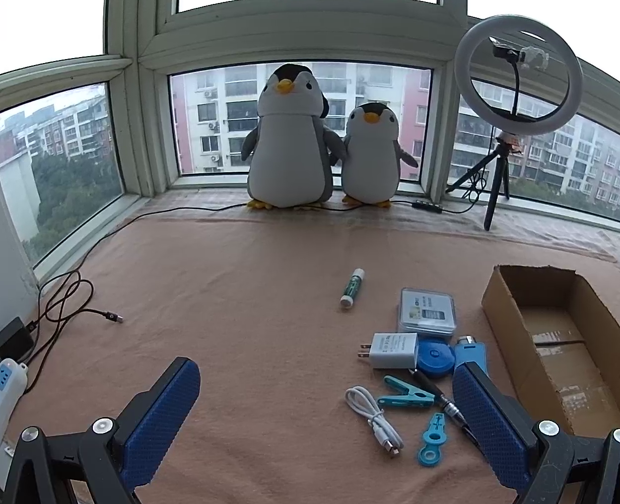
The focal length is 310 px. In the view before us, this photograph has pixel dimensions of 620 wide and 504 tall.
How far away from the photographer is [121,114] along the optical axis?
593mm

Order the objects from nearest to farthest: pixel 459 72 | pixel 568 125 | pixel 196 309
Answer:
1. pixel 196 309
2. pixel 459 72
3. pixel 568 125

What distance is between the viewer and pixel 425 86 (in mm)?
592

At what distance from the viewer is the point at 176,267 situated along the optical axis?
461 millimetres

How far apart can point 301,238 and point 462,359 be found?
33.3 cm

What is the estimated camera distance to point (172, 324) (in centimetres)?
35.6

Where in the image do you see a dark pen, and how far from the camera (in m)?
(439, 398), 0.253 m

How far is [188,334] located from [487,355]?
36.0 centimetres

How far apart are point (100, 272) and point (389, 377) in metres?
0.494

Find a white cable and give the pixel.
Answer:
(373, 419)

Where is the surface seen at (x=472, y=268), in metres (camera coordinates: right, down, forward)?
(0.266, 0.025, 0.449)

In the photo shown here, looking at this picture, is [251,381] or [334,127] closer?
[251,381]

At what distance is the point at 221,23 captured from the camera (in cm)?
50.4

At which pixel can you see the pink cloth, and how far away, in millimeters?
[236,288], 417 millimeters

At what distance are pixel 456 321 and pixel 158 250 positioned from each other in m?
0.495

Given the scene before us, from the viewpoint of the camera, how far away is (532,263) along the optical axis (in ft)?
1.510

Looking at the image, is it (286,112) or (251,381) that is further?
(286,112)

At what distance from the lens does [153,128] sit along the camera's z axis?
25.73 inches

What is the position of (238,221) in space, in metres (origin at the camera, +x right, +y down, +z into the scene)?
(-0.141, -0.060, 0.589)

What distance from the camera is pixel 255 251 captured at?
0.496 metres
